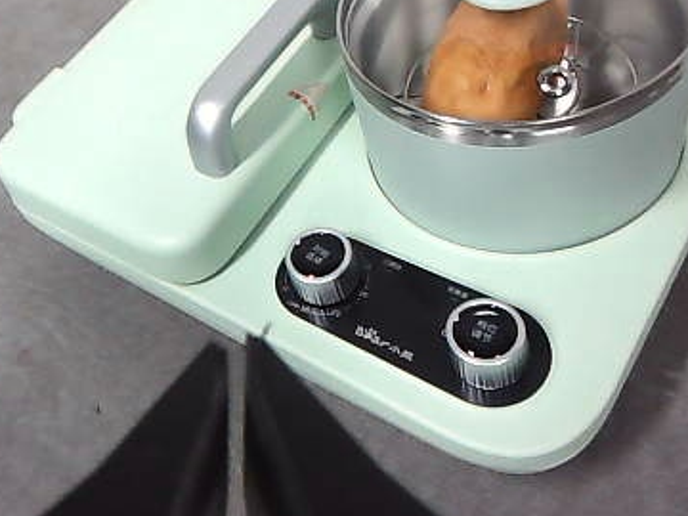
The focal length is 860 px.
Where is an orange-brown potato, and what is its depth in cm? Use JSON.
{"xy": [490, 56], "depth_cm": 38.0}
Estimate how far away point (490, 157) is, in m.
0.357
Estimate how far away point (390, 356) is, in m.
0.387
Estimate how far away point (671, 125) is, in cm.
36.7
